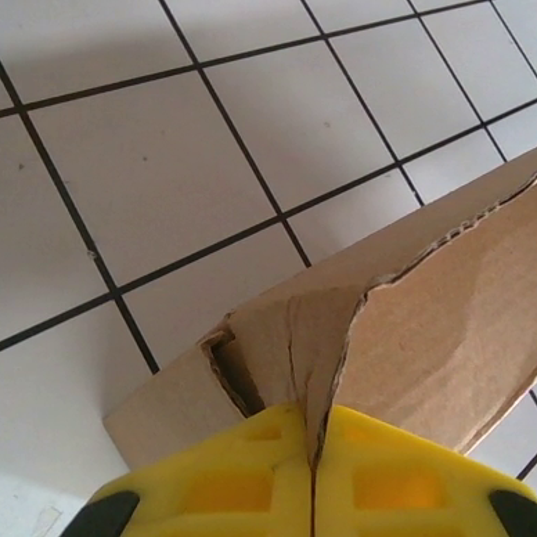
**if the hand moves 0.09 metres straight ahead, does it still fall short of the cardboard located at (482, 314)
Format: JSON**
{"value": false}

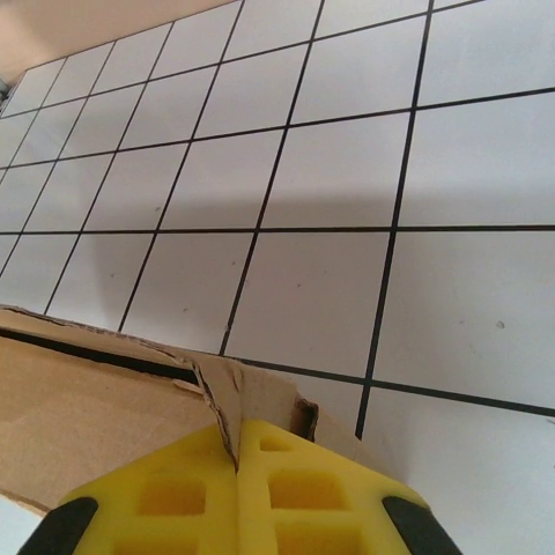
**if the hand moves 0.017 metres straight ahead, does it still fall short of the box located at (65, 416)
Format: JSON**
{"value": true}

